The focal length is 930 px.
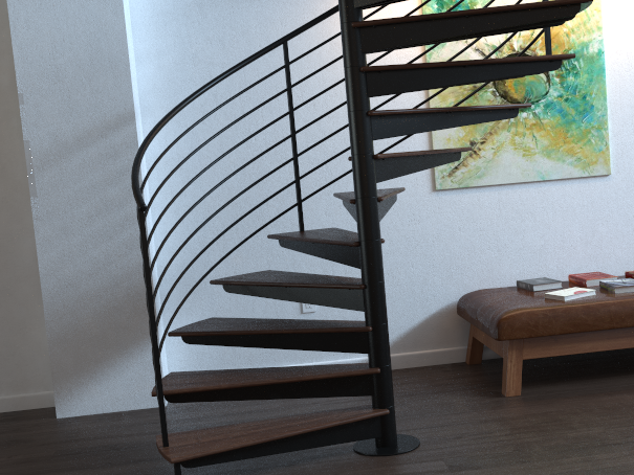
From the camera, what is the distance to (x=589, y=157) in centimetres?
561

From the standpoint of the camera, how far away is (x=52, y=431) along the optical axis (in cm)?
491

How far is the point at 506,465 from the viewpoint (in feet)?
12.3

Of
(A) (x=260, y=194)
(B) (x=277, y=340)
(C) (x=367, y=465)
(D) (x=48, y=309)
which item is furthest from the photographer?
(A) (x=260, y=194)

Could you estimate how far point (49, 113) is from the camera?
5056 mm

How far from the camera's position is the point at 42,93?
5.05m

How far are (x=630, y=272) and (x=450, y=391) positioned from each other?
1391 mm

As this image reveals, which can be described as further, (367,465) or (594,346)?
(594,346)

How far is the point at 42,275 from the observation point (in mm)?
5114

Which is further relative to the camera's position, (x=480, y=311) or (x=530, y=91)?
(x=530, y=91)

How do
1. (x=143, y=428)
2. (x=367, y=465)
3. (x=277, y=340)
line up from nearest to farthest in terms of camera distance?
(x=367, y=465) < (x=277, y=340) < (x=143, y=428)

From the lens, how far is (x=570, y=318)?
15.5 ft

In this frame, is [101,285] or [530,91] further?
[530,91]

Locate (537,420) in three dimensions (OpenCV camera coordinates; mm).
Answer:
(1032, 857, 4308)

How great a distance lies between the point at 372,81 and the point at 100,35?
1.80 meters

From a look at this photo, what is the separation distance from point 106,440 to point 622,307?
2717 millimetres

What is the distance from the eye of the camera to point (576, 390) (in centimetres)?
475

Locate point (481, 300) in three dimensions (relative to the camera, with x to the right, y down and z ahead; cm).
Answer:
(93, 36, 523)

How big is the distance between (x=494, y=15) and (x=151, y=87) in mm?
2282

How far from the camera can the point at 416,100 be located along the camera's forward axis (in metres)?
5.51

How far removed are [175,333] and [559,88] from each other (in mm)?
2788

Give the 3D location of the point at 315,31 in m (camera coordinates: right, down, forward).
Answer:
(0.00, -1.20, 5.44)

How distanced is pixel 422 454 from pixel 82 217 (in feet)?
7.63
